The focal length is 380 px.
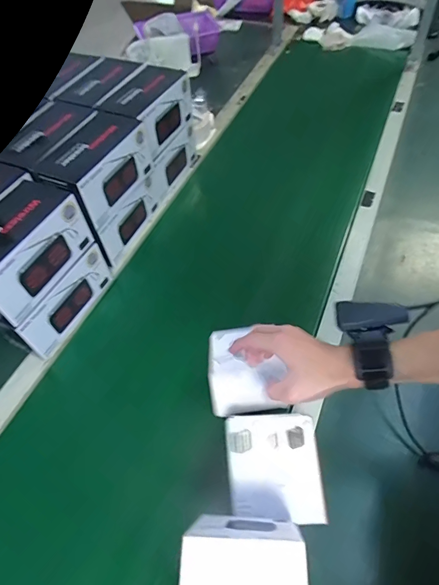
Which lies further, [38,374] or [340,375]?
[38,374]

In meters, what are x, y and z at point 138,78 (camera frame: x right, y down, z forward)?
(-0.160, -0.425, 0.759)

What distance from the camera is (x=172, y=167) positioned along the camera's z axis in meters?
0.848

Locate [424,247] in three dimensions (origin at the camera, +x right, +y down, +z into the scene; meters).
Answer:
(0.395, -0.086, 0.738)

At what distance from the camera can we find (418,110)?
3.303ft

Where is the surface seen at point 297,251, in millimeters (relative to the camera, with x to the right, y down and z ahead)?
(229, -121, 1129)

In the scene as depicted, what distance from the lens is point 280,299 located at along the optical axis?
122.9 centimetres

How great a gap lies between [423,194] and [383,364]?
706mm

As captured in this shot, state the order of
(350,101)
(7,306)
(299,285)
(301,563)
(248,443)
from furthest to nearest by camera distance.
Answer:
(350,101), (299,285), (7,306), (248,443), (301,563)

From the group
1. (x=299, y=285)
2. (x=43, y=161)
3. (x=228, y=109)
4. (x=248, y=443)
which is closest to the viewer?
(x=248, y=443)

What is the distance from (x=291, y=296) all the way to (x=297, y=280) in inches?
2.29

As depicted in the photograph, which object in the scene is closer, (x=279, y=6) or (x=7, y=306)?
(x=7, y=306)

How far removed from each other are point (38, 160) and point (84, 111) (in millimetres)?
148

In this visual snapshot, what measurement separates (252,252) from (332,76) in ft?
2.243

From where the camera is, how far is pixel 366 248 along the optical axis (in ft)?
2.457

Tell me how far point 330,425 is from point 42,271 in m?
0.485

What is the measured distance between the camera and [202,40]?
1234 mm

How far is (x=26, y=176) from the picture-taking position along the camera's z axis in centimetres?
61.6

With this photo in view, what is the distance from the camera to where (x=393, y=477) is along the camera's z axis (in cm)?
52.4

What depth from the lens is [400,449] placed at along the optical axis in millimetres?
529

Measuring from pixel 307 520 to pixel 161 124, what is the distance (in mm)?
711

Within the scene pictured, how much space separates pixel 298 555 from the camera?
0.302m

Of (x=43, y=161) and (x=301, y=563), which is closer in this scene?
(x=301, y=563)
